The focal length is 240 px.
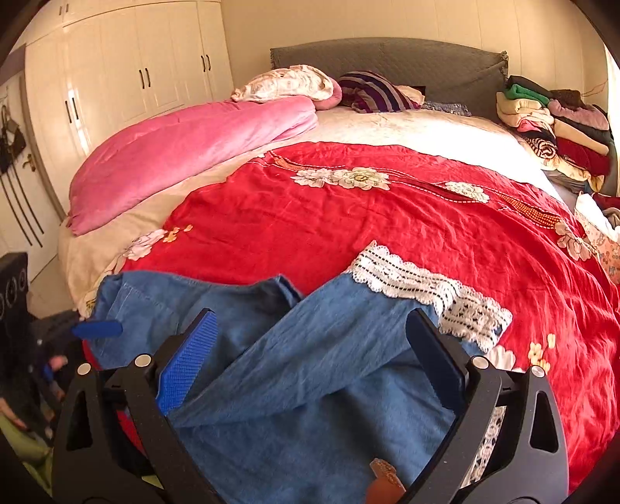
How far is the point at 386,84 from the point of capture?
48.16 inches

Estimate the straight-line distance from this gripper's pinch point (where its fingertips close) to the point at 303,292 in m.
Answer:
0.137

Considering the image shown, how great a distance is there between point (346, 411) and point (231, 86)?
127.72 inches

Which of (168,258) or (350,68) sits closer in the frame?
(168,258)

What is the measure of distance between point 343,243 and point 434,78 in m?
1.875

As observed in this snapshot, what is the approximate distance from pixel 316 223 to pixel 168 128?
68.7 cm

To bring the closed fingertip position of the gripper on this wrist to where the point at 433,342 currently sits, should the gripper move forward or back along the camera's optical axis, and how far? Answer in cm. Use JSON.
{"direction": "back", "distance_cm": 4.9}

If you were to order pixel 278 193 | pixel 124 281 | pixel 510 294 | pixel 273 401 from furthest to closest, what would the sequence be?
pixel 278 193 > pixel 124 281 > pixel 510 294 > pixel 273 401

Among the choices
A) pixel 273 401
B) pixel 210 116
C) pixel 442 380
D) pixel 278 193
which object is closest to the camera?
pixel 442 380

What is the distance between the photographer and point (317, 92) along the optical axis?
3.799 feet

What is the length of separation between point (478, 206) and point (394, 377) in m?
0.339

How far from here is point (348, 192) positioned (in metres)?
0.418

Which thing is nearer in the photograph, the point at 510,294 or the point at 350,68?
the point at 510,294

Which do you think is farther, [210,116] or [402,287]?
[210,116]

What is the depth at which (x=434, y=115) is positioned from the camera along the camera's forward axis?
114.3 centimetres

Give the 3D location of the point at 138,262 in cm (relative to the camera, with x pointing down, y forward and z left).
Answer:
(2.5, 33.0, 29.2)

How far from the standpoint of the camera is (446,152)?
0.599 metres

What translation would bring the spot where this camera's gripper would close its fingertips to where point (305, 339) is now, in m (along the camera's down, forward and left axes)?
(0.041, 0.062, 0.005)

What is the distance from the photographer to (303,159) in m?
0.589

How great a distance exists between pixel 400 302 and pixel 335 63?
2174 mm

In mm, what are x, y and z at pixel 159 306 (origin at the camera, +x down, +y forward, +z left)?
(71, 238, 179)

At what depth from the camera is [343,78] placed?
4.499 feet

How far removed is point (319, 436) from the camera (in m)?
0.142

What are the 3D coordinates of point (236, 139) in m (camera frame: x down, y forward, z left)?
(-0.364, 0.721, 0.245)

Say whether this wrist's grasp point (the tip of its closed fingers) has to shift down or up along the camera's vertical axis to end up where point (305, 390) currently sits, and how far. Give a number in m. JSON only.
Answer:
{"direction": "down", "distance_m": 0.075}

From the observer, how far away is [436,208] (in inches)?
14.19

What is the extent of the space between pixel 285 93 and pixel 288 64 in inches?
49.14
